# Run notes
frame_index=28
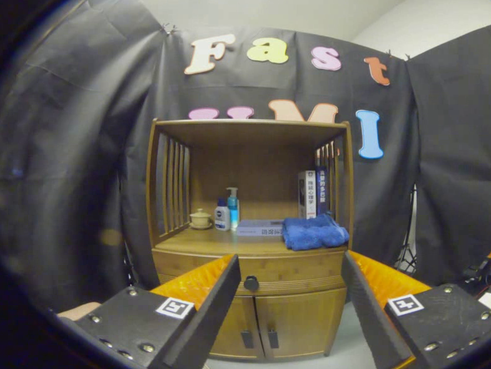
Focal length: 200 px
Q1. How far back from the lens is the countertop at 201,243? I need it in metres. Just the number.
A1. 0.589

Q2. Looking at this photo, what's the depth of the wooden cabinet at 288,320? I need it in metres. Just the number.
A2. 0.485

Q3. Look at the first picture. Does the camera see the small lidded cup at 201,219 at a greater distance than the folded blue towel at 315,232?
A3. yes

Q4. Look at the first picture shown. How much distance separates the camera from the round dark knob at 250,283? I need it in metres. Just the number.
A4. 0.472

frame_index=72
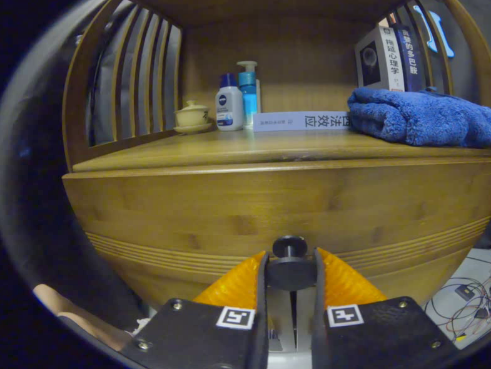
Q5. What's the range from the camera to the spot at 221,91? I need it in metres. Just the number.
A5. 0.384

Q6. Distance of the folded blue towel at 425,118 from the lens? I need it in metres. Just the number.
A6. 0.109

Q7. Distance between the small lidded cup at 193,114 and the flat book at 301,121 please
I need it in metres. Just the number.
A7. 0.235

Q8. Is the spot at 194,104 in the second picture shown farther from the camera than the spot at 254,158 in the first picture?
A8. no

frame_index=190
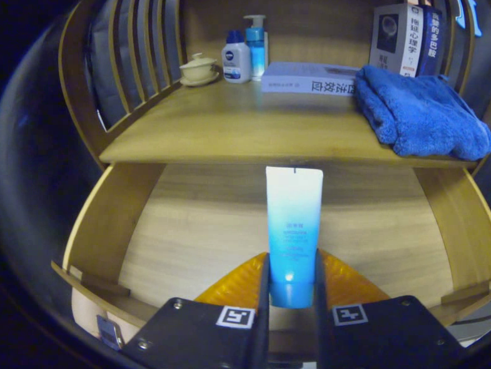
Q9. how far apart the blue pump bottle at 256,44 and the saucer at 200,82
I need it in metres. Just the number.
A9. 0.148

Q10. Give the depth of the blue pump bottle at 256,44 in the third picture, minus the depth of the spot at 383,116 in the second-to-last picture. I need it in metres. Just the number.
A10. 0.179

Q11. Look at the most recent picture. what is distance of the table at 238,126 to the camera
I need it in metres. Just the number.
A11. 0.237

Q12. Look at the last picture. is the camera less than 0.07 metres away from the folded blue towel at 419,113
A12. no

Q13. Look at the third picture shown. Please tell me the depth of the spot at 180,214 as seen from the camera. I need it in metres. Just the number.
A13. 0.300

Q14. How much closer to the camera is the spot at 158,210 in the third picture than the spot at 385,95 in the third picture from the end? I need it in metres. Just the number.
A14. 0.601

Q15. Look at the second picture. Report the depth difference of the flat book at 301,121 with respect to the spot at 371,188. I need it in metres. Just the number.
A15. 0.180

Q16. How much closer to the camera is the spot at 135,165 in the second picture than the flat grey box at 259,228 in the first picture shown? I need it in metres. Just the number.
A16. 0.520

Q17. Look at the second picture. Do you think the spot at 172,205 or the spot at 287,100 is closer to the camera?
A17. spot at 172,205

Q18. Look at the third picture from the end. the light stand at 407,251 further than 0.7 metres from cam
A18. yes

